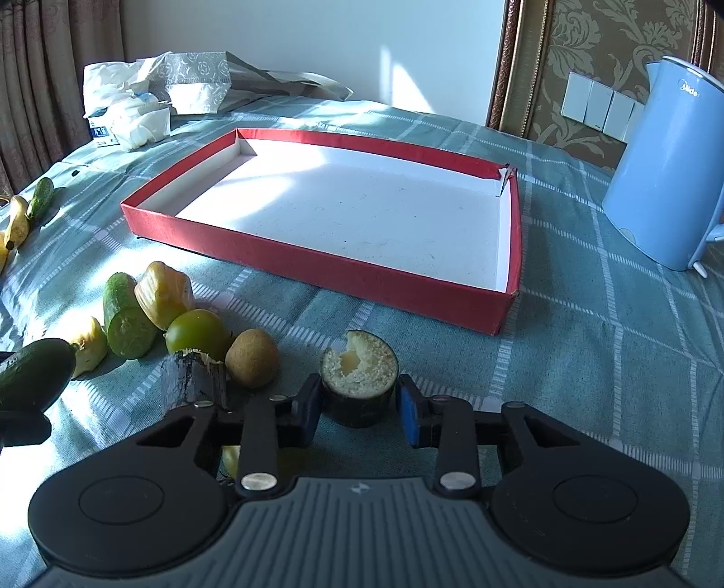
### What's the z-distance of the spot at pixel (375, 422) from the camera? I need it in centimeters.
around 15.1 centimeters

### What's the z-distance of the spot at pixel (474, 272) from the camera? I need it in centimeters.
around 23.3 centimeters

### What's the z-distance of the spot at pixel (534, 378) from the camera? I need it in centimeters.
around 17.9 centimeters

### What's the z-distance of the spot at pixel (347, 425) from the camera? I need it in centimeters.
around 15.3 centimeters

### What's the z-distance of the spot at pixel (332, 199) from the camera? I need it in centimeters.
around 29.2 centimeters

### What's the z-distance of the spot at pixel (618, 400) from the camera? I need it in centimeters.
around 16.5 centimeters

